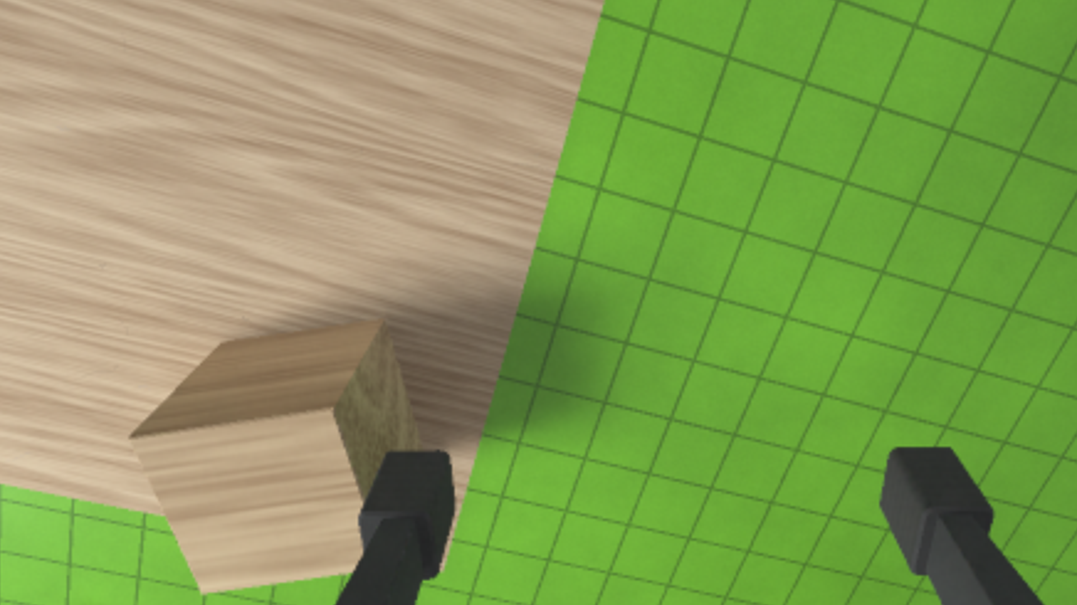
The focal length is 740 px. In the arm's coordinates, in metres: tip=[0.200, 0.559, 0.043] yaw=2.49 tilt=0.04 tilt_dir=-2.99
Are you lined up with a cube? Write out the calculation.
Cube: pixel (277, 453)
Where the gripper would land: (632, 258)
Gap right in the picture ≈ -0.091 m
Gap up in the picture ≈ -0.031 m
Picture right, in the arm's axes = (cos(yaw), sin(yaw)) = (cos(2.49), sin(2.49)) = (-0.795, 0.606)
Picture up, in the arm's axes = (-sin(yaw), cos(yaw)) = (-0.606, -0.795)
Move = gap right * picture right + gap up * picture up = -0.091 * (-0.795, 0.606) + (-0.031) * (-0.606, -0.795) = (0.091, -0.031) m
New position = tip + move = (0.200, 0.559) + (0.091, -0.031) = (0.291, 0.528) m
Length of the move = sqrt(0.091^2 + (-0.031)^2) = 0.096 m
Lined up (within 0.02 m)? 0.096 >= 0.02, so no
